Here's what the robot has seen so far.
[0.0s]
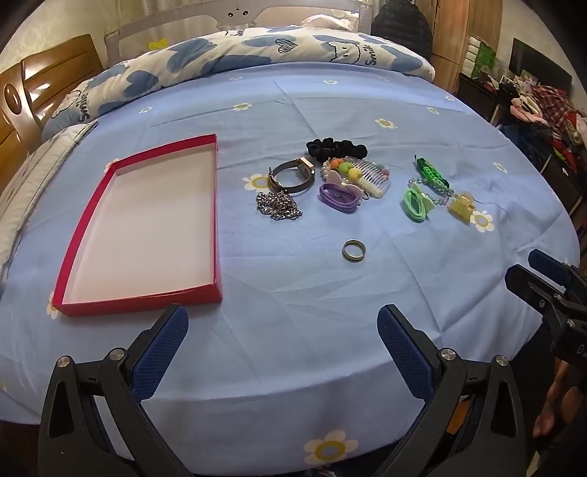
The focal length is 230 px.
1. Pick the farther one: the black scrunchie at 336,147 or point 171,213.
The black scrunchie at 336,147.
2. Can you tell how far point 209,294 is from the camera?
17.5 centimetres.
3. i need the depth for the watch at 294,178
29.5 centimetres.
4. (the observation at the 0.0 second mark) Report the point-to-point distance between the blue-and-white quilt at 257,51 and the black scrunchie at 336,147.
71.0 centimetres.
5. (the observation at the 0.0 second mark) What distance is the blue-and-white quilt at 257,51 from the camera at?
64.2 centimetres.
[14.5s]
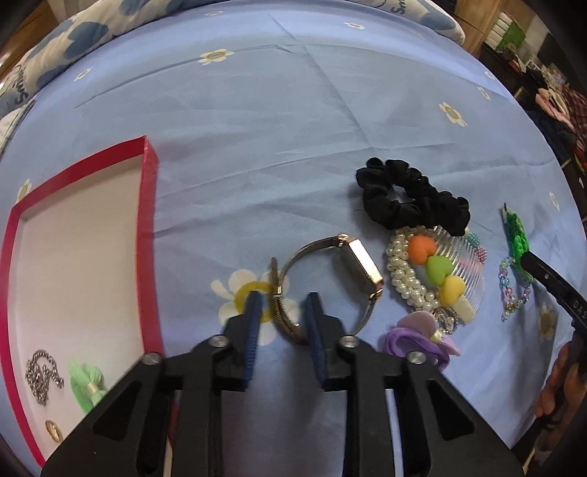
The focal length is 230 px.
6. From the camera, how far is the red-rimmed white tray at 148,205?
12.9 centimetres.
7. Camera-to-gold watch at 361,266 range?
11.5 centimetres.
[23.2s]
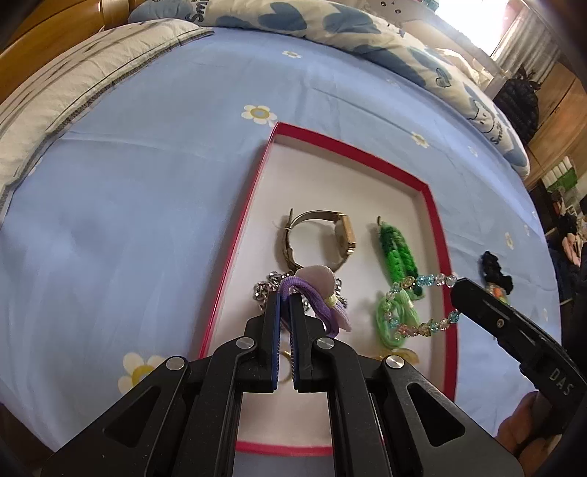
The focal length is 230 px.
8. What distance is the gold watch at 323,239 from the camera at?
19.7 centimetres.
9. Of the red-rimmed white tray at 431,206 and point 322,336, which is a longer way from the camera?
The red-rimmed white tray at 431,206.
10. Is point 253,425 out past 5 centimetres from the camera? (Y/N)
Y.
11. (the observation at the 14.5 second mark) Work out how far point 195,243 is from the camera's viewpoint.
13.2 centimetres.
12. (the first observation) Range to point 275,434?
12.0 centimetres.
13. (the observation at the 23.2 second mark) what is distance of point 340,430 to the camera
4.2 centimetres.
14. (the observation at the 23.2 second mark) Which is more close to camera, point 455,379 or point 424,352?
Point 455,379.
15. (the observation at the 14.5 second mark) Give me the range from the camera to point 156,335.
10.4 centimetres.
